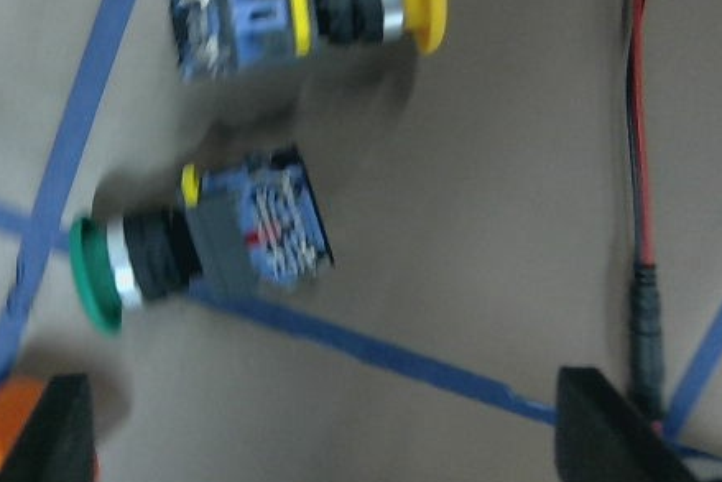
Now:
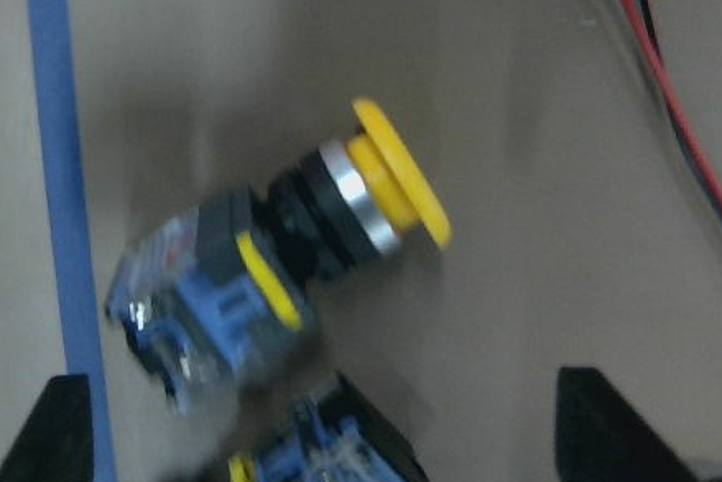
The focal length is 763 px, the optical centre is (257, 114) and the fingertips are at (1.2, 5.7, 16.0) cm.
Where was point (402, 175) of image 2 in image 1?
out of view
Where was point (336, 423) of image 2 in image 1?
[283, 164]
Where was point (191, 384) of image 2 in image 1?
[200, 66]
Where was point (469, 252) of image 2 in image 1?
[434, 96]
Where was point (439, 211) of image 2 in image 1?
[443, 24]
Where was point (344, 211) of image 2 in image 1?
out of view
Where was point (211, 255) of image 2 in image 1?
out of view
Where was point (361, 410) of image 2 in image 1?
[304, 167]
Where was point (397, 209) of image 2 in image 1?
[414, 8]
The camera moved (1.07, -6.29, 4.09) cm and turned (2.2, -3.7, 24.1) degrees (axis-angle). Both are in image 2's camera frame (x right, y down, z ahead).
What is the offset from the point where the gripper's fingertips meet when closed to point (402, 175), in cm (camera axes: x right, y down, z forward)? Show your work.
In image 1: out of view, so can't triangulate
Depth ≈ 16.7 cm
Right of the camera = (x - centre x) * depth / focal length = (402 - 257) * 16.7 / 763 = 3.2 cm
Down from the camera = (y - centre y) * depth / focal length = (175 - 114) * 16.7 / 763 = 1.3 cm
Offset = (right, down, depth) - fingertips = (3.2, 1.3, 16.7) - (1.2, 5.7, 16.0) = (2.0, -4.4, 0.7) cm
Between the fingers? no
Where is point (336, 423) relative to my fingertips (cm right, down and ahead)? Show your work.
In image 1: (283, 164)
Lens distortion: small
With the camera's turn undone = (283, 164) rotated by (-2.2, 3.7, -24.1) degrees = (356, 168)
Disparity in y = 168 - 423 = -255 px
Pixels from centre = 168 - 114 = 54 px
Depth = (focal length * move down - pixels from centre * move ahead) / disparity = (763 * (-6.29) - 54 * 4.09) / (-255) = (-4799.27 - 220.86) / (-255) = -5020.13 / (-255) = 19.7 cm
Right of the camera = (x - centre x) * depth / focal length = (336 - 257) * 19.7 / 763 = 2.0 cm
Down from the camera = (y - centre y) * depth / focal length = (423 - 114) * 19.7 / 763 = 8.0 cm
Offset = (right, down, depth) - fingertips = (2.0, 8.0, 19.7) - (1.2, 5.7, 16.0) = (0.8, 2.3, 3.7) cm
Between the fingers? no
